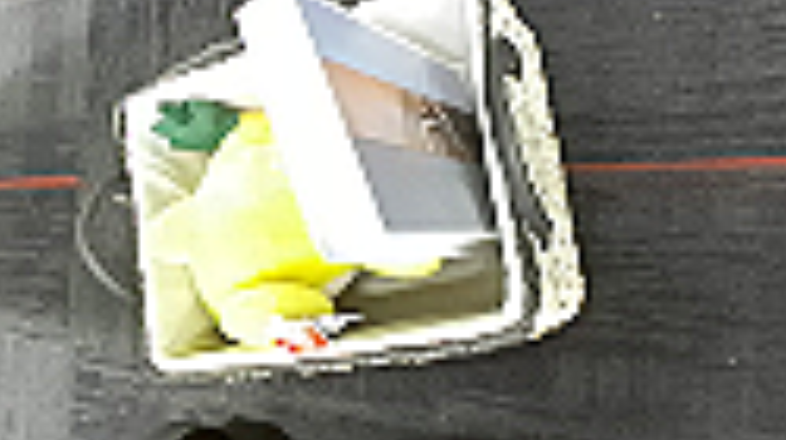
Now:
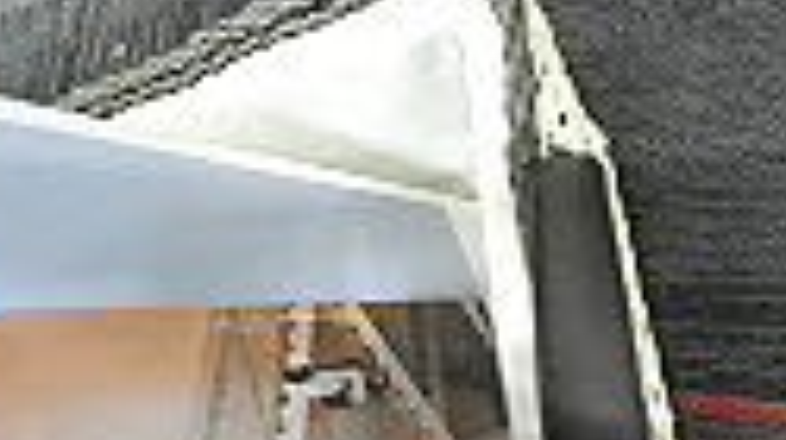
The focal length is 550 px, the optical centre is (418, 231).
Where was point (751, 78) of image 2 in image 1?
[615, 1]
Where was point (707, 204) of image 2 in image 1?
[590, 69]
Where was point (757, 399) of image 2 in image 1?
[608, 161]
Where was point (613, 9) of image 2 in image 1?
out of view
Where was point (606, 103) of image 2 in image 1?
[542, 16]
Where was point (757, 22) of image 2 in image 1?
out of view
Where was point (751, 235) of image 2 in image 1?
[610, 83]
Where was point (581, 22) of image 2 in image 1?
out of view
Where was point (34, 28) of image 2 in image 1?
out of view
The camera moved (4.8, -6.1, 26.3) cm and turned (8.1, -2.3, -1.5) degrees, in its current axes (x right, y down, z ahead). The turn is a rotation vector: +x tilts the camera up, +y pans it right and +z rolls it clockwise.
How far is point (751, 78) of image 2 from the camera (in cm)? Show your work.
Match in image 1: (615, 1)
Lens distortion: small
Without the rotation = (615, 1) rotated by (-8.1, 2.3, 1.5) degrees = (635, 90)
Shift in x = 635 - 751 = -116 px
Pixels from centre = 635 - 418 = 217 px
Depth = (focal length × move right - pixels from centre × move ahead) / shift = (550 × 4.8 - 217 × 26.3) / (-116) = (2640 - 5707.1) / (-116) = -3067.1 / (-116) = 26.4 cm
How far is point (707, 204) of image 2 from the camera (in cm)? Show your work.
Match in image 1: (590, 69)
Lens distortion: small
Without the rotation = (590, 69) rotated by (-8.1, 2.3, 1.5) degrees = (612, 154)
Shift in x = 612 - 707 = -95 px
Pixels from centre = 612 - 418 = 194 px
Depth = (focal length × move right - pixels from centre × move ahead) / shift = (550 × 4.8 - 194 × 26.3) / (-95) = (2640 - 5102.2) / (-95) = -2462.2 / (-95) = 25.9 cm
